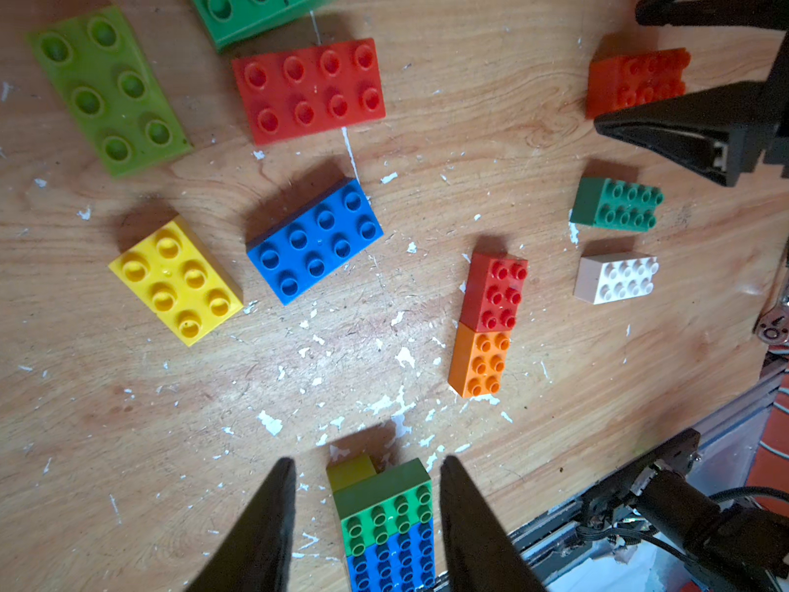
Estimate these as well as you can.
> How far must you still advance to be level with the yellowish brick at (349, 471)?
Depth-wise, along the approach, the yellowish brick at (349, 471) lies in front of the fingers by 9.0 cm.
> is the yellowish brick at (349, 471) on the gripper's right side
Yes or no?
no
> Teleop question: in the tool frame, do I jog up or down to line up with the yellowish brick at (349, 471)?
To aim directly at the yellowish brick at (349, 471), the end effector must shift, in its own frame, down.
